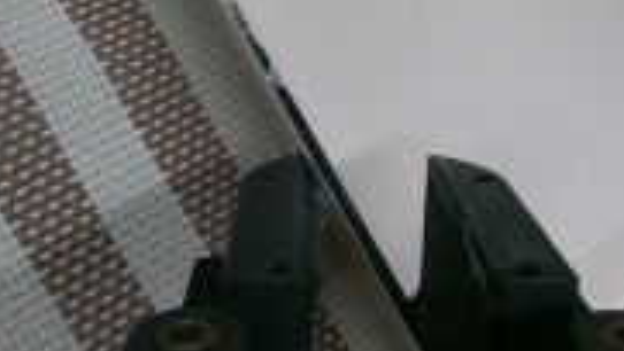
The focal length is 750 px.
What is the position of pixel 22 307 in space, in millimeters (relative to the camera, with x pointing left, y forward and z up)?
(39, 101, -18)

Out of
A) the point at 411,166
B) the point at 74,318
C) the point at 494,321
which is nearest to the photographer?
the point at 494,321

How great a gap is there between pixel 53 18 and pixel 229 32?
0.088 feet

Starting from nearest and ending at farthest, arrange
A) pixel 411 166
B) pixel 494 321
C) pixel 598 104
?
pixel 494 321, pixel 411 166, pixel 598 104

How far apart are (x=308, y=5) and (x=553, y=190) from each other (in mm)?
56

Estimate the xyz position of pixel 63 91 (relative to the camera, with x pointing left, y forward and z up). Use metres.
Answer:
(0.037, 0.111, 0.013)

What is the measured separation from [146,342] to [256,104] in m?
0.062

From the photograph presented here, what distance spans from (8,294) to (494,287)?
0.216 feet

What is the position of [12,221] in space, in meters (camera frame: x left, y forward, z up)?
(0.042, 0.104, -0.007)

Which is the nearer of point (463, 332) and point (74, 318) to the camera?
point (463, 332)

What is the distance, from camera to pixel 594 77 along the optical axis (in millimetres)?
155

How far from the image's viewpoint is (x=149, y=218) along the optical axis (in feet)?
0.366

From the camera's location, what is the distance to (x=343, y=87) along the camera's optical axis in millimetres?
131

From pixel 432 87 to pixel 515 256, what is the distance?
0.222 ft

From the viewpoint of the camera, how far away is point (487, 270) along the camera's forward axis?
7.5 cm

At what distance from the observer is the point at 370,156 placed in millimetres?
123

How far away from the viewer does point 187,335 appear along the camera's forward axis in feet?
0.225

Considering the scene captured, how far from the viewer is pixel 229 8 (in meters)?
0.108

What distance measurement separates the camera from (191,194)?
0.377ft

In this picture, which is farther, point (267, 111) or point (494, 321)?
point (267, 111)

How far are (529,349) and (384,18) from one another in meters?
0.081

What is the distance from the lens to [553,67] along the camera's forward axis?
152mm

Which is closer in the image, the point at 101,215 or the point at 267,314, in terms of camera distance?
the point at 267,314
